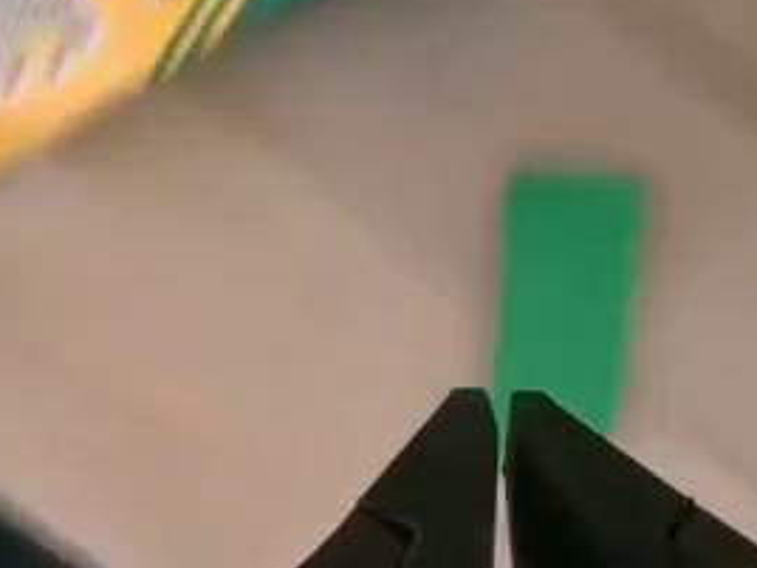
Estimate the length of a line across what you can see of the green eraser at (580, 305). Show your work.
Real span ≈ 2.0 cm
Endpoints: (500, 301), (629, 309)
Apparent span = √((629 − 500)² + (309 − 301)²) = 129 px
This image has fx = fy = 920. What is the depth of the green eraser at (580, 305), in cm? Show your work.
Depth = focal length × real span ÷ apparent span = 920 × 2.0 ÷ 129 = 14.3 cm
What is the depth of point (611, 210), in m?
0.137
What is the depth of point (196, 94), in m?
0.148
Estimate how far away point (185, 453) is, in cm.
17.6
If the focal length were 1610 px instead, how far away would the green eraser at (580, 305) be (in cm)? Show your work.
Depth = focal length × real span ÷ apparent span = 1610 × 2.0 ÷ 129 = 25.0 cm
